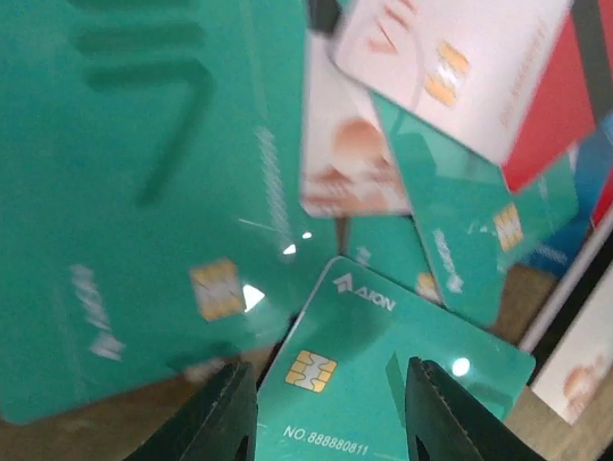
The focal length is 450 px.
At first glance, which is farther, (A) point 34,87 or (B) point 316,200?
(B) point 316,200

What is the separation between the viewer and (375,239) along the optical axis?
10.2 cm

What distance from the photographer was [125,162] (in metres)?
0.077

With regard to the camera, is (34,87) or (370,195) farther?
(370,195)

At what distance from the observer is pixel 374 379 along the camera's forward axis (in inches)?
4.42

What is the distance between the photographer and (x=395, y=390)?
0.117 metres

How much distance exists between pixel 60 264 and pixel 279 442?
0.206 ft

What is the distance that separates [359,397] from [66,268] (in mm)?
73

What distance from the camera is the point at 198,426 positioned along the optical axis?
66mm

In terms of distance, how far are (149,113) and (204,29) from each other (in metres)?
0.017

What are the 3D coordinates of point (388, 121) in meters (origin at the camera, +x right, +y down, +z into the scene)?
(0.018, -0.023, 0.095)

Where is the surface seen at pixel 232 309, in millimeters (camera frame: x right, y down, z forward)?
(-15, 16, 91)

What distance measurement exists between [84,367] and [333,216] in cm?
5.5

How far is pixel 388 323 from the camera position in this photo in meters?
0.109

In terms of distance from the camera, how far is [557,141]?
118 millimetres

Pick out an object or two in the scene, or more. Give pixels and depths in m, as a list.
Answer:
- teal chip card (387, 398): 0.116 m

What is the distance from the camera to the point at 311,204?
0.303 feet
